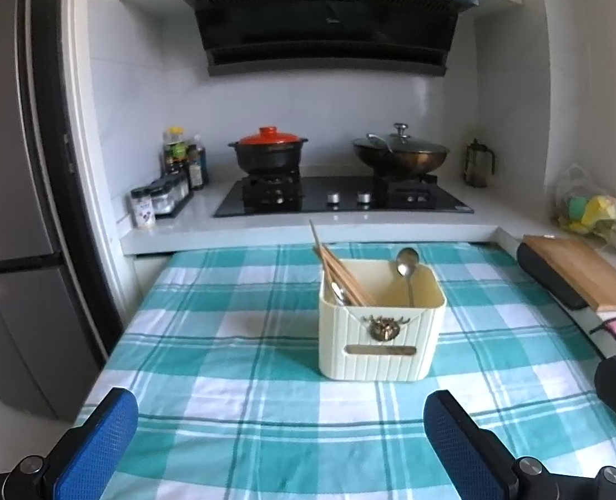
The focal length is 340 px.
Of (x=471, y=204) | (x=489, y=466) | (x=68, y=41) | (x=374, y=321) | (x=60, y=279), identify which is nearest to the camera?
(x=489, y=466)

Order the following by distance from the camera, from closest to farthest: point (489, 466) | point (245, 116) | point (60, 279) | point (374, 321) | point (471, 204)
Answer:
point (489, 466) < point (374, 321) < point (60, 279) < point (471, 204) < point (245, 116)

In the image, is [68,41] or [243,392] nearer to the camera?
[243,392]

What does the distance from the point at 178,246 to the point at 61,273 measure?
36.6 cm

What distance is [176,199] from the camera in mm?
1011

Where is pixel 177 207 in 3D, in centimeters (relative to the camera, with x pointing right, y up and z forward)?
(-39.7, 13.9, 100.2)

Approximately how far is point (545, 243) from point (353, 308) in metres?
0.618

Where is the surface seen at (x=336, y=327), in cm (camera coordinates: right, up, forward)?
(3.6, -9.5, 41.5)

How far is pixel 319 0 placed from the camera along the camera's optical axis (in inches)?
35.92

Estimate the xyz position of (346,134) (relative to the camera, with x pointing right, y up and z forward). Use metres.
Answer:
(0.157, 0.462, 1.310)

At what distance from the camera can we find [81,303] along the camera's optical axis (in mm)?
836

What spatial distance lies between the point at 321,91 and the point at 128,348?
1130 millimetres

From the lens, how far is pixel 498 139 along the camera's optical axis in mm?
1137

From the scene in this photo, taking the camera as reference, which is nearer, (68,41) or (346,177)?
(68,41)

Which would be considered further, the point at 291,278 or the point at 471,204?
the point at 471,204

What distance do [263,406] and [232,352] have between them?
12.2 cm

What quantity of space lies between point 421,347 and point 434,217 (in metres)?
0.570

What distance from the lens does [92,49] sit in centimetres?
63.2

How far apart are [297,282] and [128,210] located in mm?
560

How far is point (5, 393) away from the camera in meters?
1.028

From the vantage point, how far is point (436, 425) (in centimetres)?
9.7

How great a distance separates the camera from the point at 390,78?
1.219 meters

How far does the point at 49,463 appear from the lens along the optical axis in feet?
0.178
